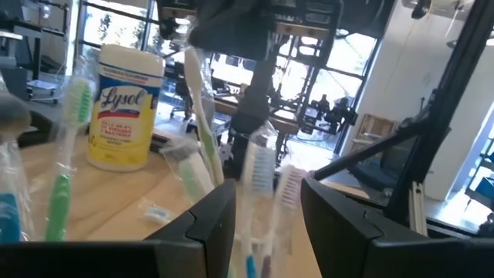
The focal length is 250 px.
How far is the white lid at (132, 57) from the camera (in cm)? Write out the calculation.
True size ≈ 3.4 cm
Opposite edges: (130, 69), (135, 49)
Size in the image = √((135 − 130)² + (69 − 49)²) = 21 px
Distance = focal length × true size / size in the image = 250 × 3.4 / 21 = 40.5 cm
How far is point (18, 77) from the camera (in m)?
2.870
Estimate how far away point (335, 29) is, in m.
0.209
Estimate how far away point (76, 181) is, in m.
0.381
